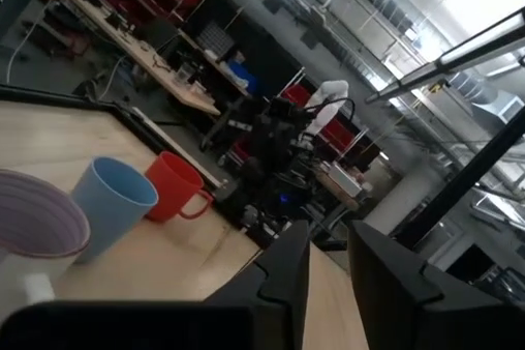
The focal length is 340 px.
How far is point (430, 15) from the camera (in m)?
3.496
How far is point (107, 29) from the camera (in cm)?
210.8
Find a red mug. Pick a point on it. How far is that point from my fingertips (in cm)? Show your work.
Where the fingertips would meet: pixel (330, 239), depth: about 11.0 cm
Red mug: pixel (175, 177), depth: about 52.1 cm
Forward = object depth - fingertip depth = 52.1 - 11.0 = 41.1 cm
Right of the fingertips: about -20.5 cm
Down from the fingertips: about -2.4 cm
Straight-line distance = sqrt(forward^2 + right^2 + down^2) = sqrt(41.1^2 + (-20.5)^2 + (-2.4)^2) = 46.0 cm
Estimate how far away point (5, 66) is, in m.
2.624
